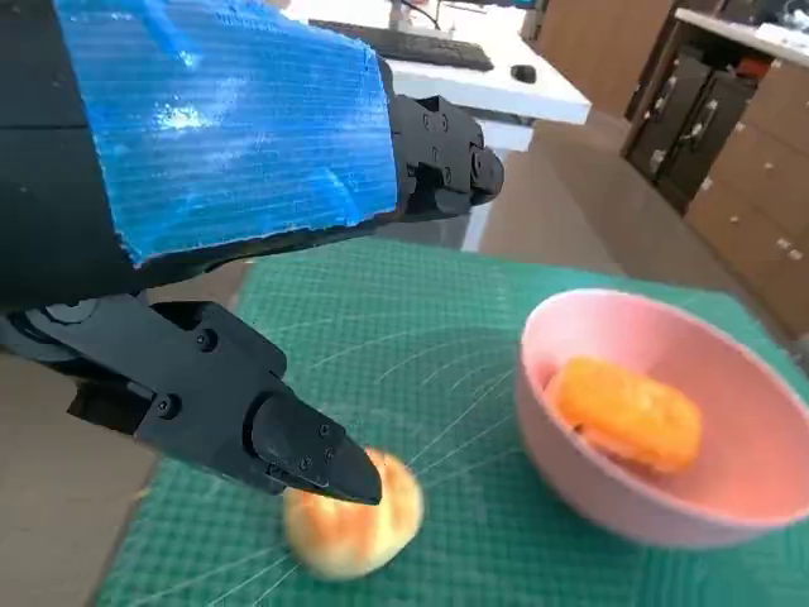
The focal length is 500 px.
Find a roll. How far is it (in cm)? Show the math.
Pixel: (359, 514)
Endpoints: (293, 549), (418, 484)
Span in the image = sqrt((418 - 293)**2 + (549 - 484)**2) = 141 px
Real span ~ 7.6 cm
Depth = focal length * real span / span in the image = 500 * 7.6 / 141 = 27.0 cm
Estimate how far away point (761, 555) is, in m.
0.344
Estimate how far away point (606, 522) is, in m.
0.288
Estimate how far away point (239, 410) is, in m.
0.090
